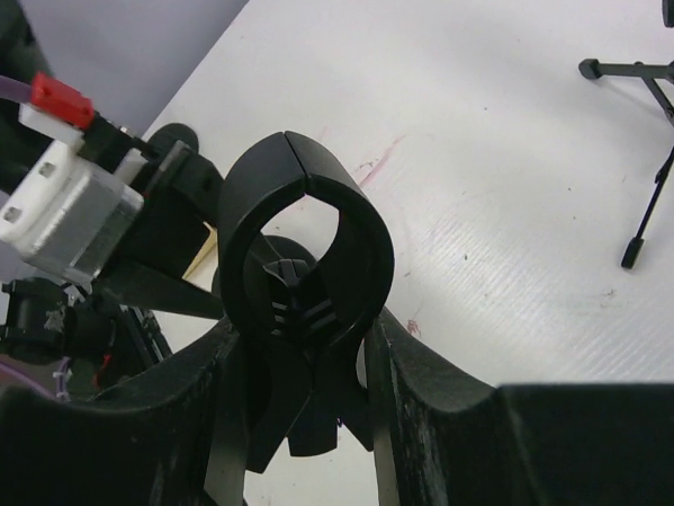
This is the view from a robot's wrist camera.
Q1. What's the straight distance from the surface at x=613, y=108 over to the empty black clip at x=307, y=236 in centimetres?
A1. about 30.1 centimeters

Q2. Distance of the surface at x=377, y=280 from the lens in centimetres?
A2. about 11.8 centimeters

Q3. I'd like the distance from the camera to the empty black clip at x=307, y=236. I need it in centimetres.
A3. about 47.7 centimeters

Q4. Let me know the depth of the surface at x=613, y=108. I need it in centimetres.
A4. about 36.0 centimeters

